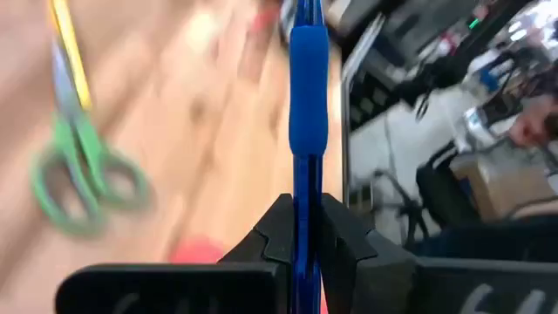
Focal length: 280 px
If a marble started at the scissors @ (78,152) and rolled straight toward the right edge of the photo, would it cross the photo's centre line? -> Yes.
Should a rope on the scissors be pulled rightwards to centre it in the frame? -> Yes.
